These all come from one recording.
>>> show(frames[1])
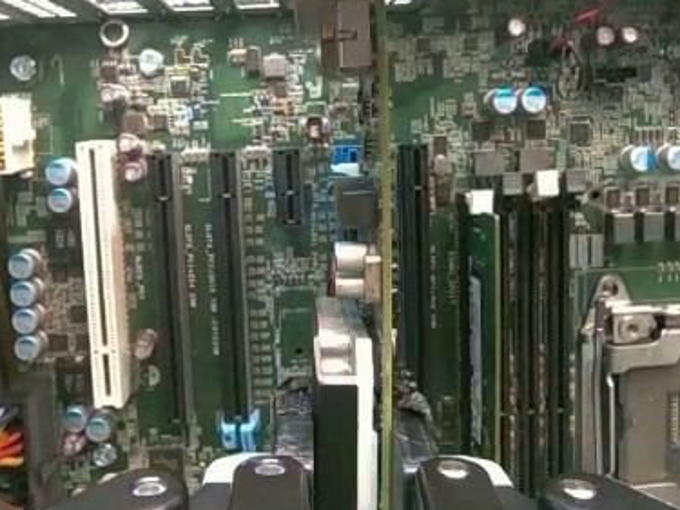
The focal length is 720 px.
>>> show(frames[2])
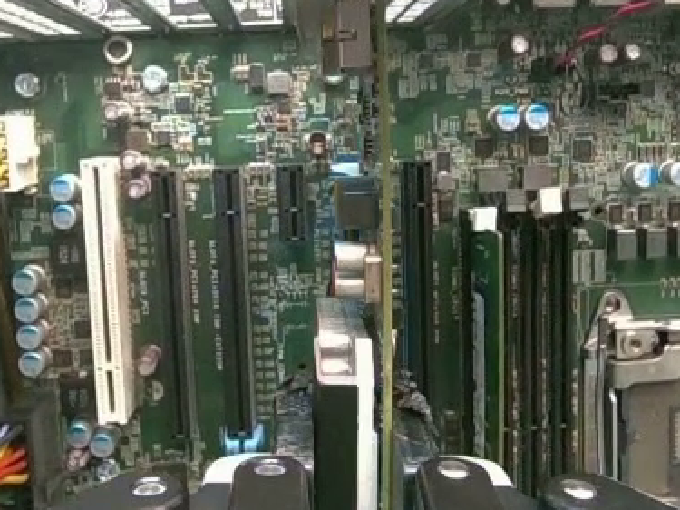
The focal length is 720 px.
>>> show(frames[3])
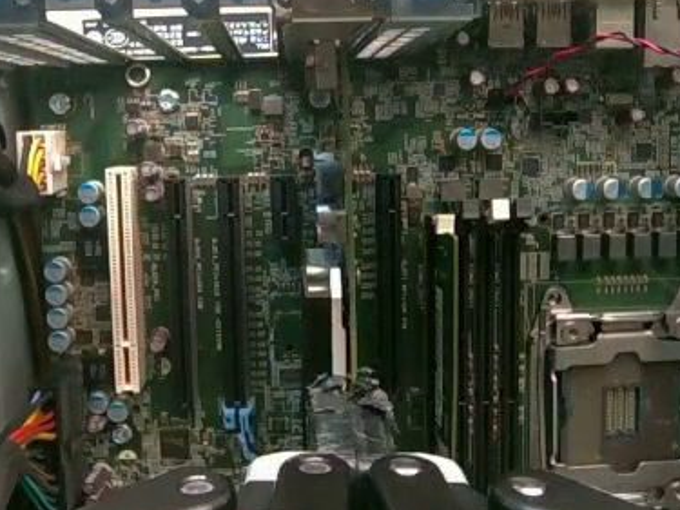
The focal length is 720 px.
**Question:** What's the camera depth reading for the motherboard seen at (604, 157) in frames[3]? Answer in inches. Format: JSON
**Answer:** {"answer_in": 11.2}

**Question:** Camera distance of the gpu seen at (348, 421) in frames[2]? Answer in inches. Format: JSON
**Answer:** {"answer_in": 5.1}

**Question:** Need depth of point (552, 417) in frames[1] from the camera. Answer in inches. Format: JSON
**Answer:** {"answer_in": 10.0}

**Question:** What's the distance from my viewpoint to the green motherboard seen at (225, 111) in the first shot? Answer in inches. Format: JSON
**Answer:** {"answer_in": 9.1}

